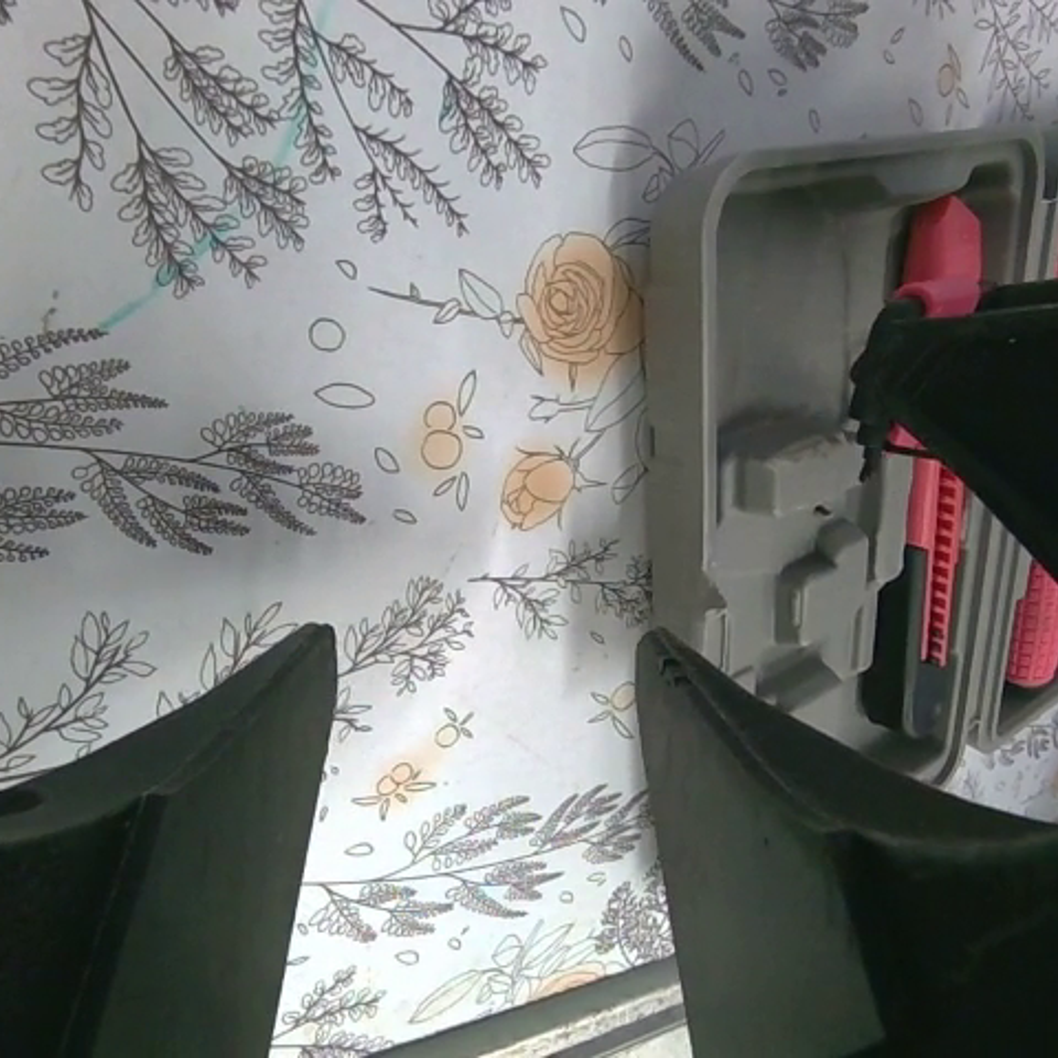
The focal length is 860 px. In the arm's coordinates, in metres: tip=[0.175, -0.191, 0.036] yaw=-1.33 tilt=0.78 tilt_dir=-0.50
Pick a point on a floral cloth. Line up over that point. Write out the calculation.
Floral cloth: pixel (481, 728)
Where the gripper would land: (403, 593)
Gap right in the image ≈ 0.019 m
Gap up in the image ≈ -0.038 m
Image right, in the arm's axes = (cos(yaw), sin(yaw)) = (cos(-1.33), sin(-1.33)) = (0.238, -0.971)
Image up, in the arm's axes = (-sin(yaw), cos(yaw)) = (0.971, 0.238)
Move = gap right · image right + gap up · image up = 0.019 · (0.238, -0.971) + (-0.038) · (0.971, 0.238) = (-0.032, -0.027) m
New position = tip + move = (0.175, -0.191) + (-0.032, -0.027) = (0.143, -0.218) m
Distance to move = √((-0.032)² + (-0.027)²) = 0.042 m
Lined up before moving (within 0.02 m)? 0.042 ≥ 0.02, so no
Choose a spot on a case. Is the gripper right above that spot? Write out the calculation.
Case: pixel (763, 331)
Where the gripper would land: (403, 593)
Gap right in the image ≈ 0.088 m
Gap up in the image ≈ 0.047 m
Image right, in the arm's axes = (cos(yaw), sin(yaw)) = (cos(-1.33), sin(-1.33)) = (0.238, -0.971)
Image up, in the arm's axes = (-sin(yaw), cos(yaw)) = (0.971, 0.238)
Move = gap right · image right + gap up · image up = 0.088 · (0.238, -0.971) + 0.047 · (0.971, 0.238) = (0.067, -0.074) m
New position = tip + move = (0.175, -0.191) + (0.067, -0.074) = (0.242, -0.265) m
Distance to move = √(0.067² + (-0.074)²) = 0.100 m
Lined up (within 0.02 m)? 0.100 ≥ 0.02, so no
